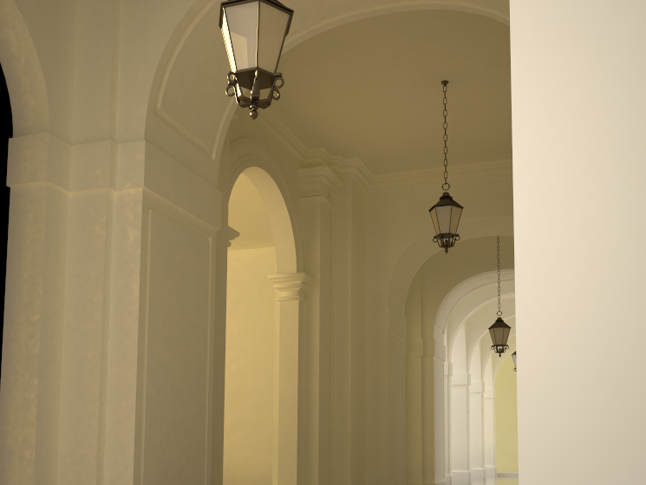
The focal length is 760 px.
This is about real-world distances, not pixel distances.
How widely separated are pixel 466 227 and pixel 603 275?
14.4 meters

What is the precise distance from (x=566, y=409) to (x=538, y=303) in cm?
15

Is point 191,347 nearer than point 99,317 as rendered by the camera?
No

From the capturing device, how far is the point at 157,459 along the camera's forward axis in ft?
21.6

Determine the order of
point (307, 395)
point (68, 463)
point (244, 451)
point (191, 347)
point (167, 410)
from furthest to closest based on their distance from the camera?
1. point (244, 451)
2. point (307, 395)
3. point (191, 347)
4. point (167, 410)
5. point (68, 463)

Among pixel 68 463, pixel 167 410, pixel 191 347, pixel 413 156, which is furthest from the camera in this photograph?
pixel 413 156

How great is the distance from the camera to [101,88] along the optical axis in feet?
23.5

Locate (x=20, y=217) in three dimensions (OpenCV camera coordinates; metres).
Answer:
(-2.65, -0.21, 6.76)

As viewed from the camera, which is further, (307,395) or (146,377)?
(307,395)

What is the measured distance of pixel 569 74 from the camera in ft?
3.78

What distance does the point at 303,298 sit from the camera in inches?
527

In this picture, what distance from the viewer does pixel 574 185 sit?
111 centimetres

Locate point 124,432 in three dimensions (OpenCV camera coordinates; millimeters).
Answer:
(-1710, 1619, 6351)

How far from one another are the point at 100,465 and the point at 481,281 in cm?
1461

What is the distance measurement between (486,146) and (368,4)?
643 cm

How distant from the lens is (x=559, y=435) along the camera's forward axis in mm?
1022

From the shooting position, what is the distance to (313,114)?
12.7 metres

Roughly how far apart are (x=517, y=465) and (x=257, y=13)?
122ft

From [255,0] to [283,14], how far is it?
0.20 meters

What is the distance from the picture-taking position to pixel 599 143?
3.64 feet

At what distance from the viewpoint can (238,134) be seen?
11572mm

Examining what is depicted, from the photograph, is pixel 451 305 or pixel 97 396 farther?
pixel 451 305

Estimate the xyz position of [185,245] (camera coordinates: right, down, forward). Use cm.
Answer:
(-135, 4, 749)
